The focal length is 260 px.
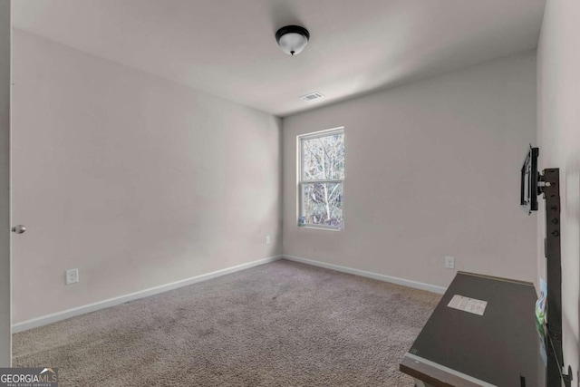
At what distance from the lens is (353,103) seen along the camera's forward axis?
363 centimetres

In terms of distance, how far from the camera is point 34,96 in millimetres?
2215

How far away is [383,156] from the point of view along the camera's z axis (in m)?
3.35

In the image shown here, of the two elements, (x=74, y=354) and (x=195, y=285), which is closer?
(x=74, y=354)

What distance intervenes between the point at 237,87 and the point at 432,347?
3232mm

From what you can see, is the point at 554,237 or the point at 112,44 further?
the point at 112,44

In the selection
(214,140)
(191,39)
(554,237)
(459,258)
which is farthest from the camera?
(214,140)

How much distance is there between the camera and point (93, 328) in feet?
7.20

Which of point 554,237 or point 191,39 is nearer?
point 554,237

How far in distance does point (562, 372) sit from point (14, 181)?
10.8 feet

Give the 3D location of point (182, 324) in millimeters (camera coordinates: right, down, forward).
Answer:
(-932, 1140, 2264)

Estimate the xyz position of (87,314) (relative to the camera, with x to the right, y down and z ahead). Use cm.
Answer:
(-190, 113, 245)

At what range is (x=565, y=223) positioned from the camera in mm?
1072

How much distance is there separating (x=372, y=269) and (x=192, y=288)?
7.49 feet

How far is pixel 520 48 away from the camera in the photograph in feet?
7.82

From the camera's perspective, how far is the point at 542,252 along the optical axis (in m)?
2.01

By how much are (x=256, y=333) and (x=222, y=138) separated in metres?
2.52

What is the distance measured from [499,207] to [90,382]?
356 cm

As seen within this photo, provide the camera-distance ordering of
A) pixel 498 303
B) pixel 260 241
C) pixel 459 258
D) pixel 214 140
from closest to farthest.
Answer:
pixel 498 303
pixel 459 258
pixel 214 140
pixel 260 241

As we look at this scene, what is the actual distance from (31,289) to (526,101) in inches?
185

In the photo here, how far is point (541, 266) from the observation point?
2045 millimetres

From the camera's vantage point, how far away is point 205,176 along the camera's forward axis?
3447mm

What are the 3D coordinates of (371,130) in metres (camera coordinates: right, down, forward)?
(1.07, -0.84, 3.46)
